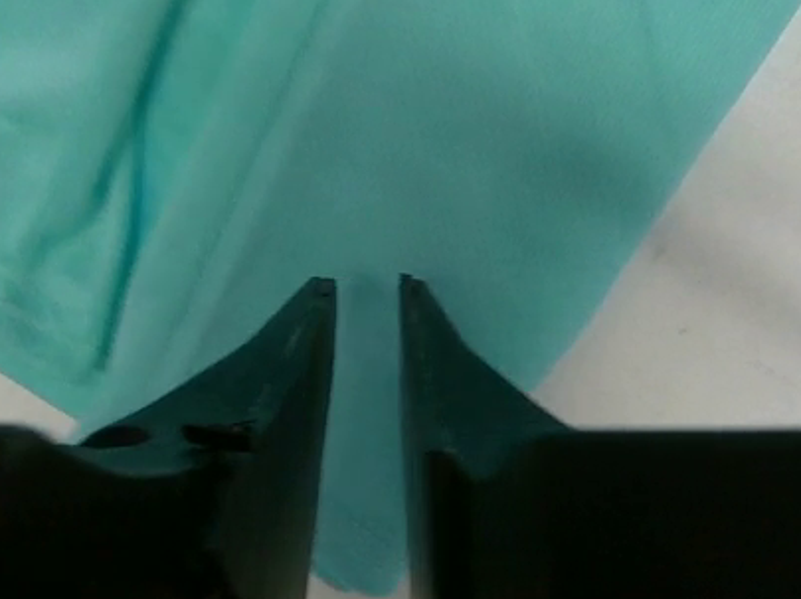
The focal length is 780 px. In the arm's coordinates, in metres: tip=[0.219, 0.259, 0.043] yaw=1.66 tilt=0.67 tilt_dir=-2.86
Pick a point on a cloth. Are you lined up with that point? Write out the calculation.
Cloth: pixel (167, 24)
Spot straight below the gripper: (386, 263)
Offset right in the picture ≈ -0.045 m
Offset up in the picture ≈ 0.051 m
Picture right, in the arm's axes = (cos(yaw), sin(yaw)) = (cos(1.66), sin(1.66)) = (-0.089, 0.996)
Picture up, in the arm's axes = (-sin(yaw), cos(yaw)) = (-0.996, -0.089)
Move = offset right · picture right + offset up · picture up = -0.045 · (-0.089, 0.996) + 0.051 · (-0.996, -0.089) = (-0.047, -0.049) m
Target = tip + move = (0.219, 0.259) + (-0.047, -0.049) = (0.172, 0.210) m
Distance to move = √((-0.047)² + (-0.049)²) = 0.068 m
Lined up (within 0.02 m)? 0.068 ≥ 0.02, so no
